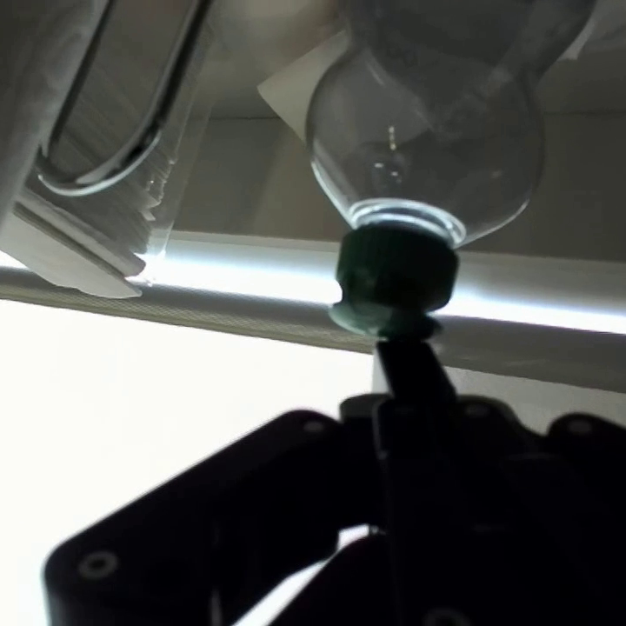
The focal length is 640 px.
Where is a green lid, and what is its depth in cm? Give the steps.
Location: (394, 277)
Opposite edges: (336, 272), (451, 294)
Size in the image = sqrt((451 - 336)^2 + (294 - 272)^2) = 117 px
True size ≈ 2.9 cm
Depth = focal length * true size / size in the image = 640 * 2.9 / 117 = 15.9 cm
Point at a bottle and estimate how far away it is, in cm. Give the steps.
Location: (424, 139)
Opposite edges: (308, 113), (535, 185)
Size in the image = sqrt((535 - 308)^2 + (185 - 113)^2) = 238 px
True size ≈ 6.2 cm
Depth = focal length * true size / size in the image = 640 * 6.2 / 238 = 16.7 cm
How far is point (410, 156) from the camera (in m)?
0.15
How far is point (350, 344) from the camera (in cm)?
53.4
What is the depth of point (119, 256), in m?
0.36
